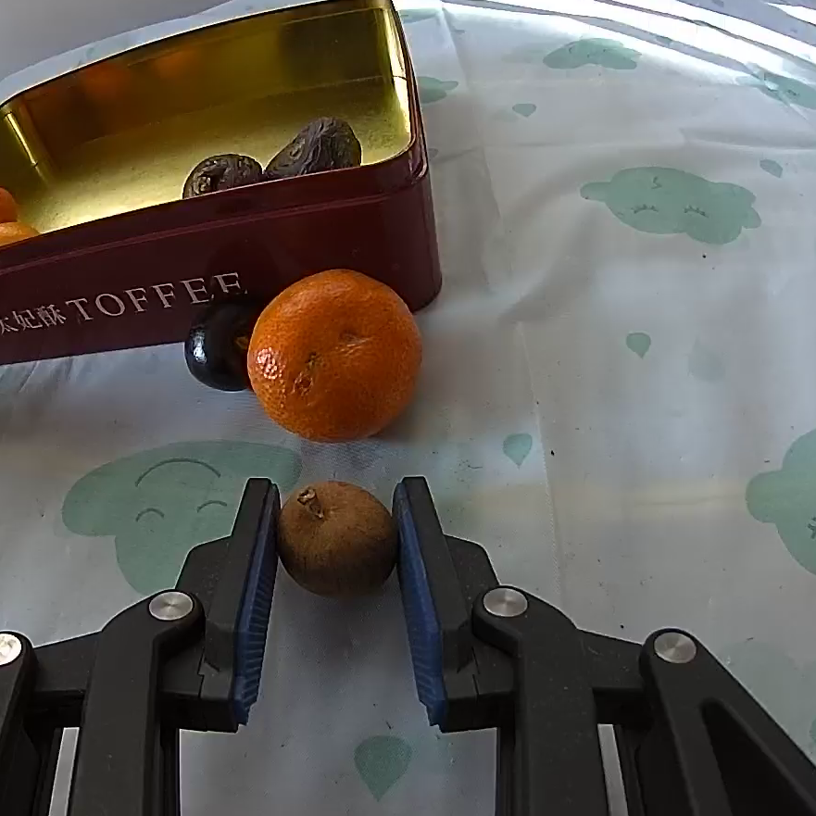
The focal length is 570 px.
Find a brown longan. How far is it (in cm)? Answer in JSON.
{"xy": [336, 538], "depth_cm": 10.1}
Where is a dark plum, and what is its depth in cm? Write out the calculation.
Location: (216, 346)
Opposite edges: (212, 388), (230, 300)
Size in the image = √((230 − 212)² + (388 − 300)²) = 90 px
Actual size ≈ 2.5 cm
Distance = focal length × actual size / size in the image = 570 × 2.5 / 90 = 15.8 cm
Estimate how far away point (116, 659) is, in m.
0.06
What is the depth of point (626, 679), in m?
0.06
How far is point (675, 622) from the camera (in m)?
0.10
